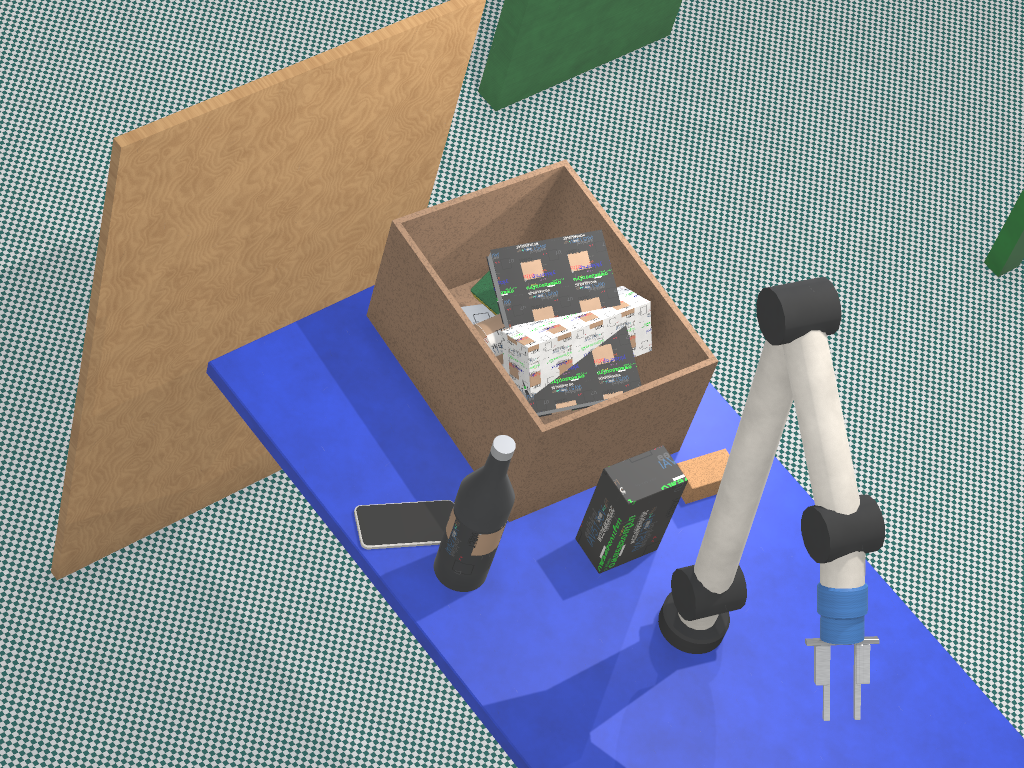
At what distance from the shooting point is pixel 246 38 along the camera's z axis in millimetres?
5719

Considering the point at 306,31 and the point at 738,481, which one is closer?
the point at 738,481

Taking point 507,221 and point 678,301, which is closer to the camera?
point 507,221

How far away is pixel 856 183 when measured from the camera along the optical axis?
5.830 m

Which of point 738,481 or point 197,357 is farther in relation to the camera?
point 197,357

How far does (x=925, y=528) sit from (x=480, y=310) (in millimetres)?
1506

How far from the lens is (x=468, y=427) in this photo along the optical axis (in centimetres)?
401.4

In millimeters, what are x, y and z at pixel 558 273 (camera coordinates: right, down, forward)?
(66, -156, 4012)

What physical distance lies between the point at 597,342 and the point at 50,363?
149.6cm

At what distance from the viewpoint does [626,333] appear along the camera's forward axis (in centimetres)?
400.7

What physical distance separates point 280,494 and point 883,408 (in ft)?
3.979

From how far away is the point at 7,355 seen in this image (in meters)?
5.133

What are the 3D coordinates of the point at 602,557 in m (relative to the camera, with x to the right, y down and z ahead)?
(0.126, 0.242, 3.958)

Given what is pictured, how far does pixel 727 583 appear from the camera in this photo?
151.34 inches

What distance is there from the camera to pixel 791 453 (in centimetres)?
537.2

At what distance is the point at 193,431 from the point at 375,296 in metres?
0.763

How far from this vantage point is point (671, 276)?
557.5cm
